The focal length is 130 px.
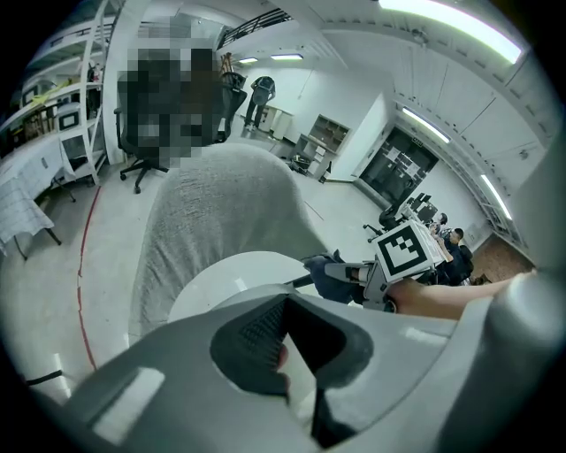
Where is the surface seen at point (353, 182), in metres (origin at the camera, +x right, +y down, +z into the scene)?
(2.434, -1.645, 4.296)

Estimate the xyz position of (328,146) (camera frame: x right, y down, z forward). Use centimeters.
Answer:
(95.9, -180.0, 256.5)

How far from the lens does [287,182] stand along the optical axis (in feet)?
0.93

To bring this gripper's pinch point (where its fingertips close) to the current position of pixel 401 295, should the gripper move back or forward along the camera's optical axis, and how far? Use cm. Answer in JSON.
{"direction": "forward", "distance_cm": 3.3}

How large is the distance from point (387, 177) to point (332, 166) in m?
2.91

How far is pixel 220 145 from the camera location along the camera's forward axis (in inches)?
7.36

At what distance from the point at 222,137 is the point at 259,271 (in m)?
1.62

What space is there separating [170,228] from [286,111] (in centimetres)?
388.6

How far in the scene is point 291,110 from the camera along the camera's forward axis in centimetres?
287.4

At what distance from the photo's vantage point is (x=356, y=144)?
8.400ft

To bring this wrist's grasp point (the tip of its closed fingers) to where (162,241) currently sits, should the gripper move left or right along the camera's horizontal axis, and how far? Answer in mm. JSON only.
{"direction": "left", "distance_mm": 194}

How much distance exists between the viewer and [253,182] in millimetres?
249

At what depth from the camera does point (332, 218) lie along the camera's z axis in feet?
6.29

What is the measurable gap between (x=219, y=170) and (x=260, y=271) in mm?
814

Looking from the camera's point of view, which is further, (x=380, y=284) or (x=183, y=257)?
(x=183, y=257)

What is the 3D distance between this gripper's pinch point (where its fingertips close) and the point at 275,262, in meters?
0.93

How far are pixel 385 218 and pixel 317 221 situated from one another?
1.22 m

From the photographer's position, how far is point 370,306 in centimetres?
17.2

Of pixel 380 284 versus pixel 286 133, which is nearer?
pixel 380 284

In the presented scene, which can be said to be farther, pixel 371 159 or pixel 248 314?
pixel 371 159

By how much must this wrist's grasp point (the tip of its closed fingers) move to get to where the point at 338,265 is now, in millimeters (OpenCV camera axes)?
(93, 16, 128)

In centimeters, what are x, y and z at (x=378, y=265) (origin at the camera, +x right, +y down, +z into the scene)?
(13.2, 5.2, 16.3)

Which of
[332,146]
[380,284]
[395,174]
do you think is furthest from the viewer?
[395,174]

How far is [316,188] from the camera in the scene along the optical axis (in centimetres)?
244.5

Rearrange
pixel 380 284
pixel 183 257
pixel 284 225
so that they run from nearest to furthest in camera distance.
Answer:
1. pixel 380 284
2. pixel 183 257
3. pixel 284 225

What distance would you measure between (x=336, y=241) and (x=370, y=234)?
41.19 inches

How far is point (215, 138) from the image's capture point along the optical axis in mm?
1315
